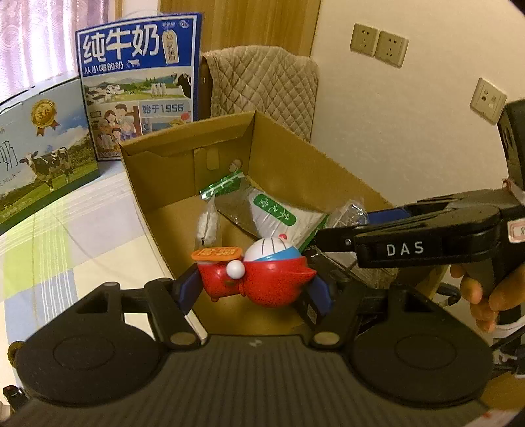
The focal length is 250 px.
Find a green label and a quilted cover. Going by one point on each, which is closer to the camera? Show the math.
Green label: pixel (261, 200), depth ≈ 31.8 cm
Quilted cover: pixel (270, 80), depth ≈ 59.1 cm
Compare the depths: 31.8 < 59.1
Closer: green label
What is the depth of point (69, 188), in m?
0.355
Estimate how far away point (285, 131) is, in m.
0.322
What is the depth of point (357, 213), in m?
0.211
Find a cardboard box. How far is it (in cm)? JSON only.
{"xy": [64, 163], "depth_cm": 32.4}
